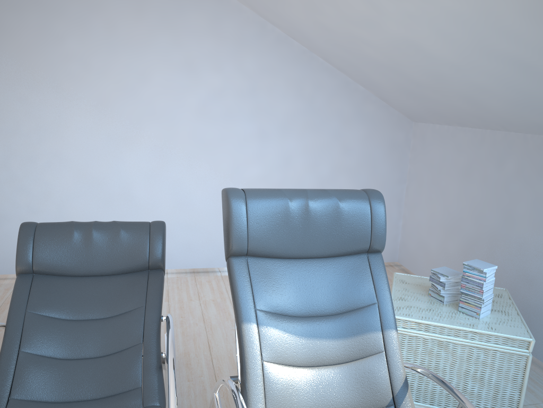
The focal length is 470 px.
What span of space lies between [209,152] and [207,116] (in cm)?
32

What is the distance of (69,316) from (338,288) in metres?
1.27

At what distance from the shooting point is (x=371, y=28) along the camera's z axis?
299 centimetres

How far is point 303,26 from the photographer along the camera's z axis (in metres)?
3.72

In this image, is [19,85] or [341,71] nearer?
[19,85]

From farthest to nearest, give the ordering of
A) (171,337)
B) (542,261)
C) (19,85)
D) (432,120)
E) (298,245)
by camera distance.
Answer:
(432,120) > (19,85) > (542,261) > (298,245) > (171,337)

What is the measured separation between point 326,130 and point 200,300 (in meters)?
1.96

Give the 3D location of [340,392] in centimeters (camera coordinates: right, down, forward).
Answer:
(27, 74, 186)

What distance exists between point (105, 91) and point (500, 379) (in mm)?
3535

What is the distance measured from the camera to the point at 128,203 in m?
4.21

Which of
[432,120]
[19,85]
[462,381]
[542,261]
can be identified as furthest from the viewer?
[432,120]

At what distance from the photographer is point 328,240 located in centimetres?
208

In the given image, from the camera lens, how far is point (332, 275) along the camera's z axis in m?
2.07

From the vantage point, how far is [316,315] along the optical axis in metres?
1.98

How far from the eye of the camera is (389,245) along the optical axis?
4919 mm

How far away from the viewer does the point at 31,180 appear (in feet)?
13.1

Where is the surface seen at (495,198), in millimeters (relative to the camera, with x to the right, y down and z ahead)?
(1685, -42, 3546)

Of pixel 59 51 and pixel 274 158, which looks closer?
pixel 59 51

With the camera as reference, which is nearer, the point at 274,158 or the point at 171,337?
the point at 171,337

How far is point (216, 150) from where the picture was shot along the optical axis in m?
4.29

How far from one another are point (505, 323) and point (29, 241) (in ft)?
8.36

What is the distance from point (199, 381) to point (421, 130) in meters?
3.11

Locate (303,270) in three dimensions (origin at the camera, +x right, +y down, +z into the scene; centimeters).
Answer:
(14, 29, 205)
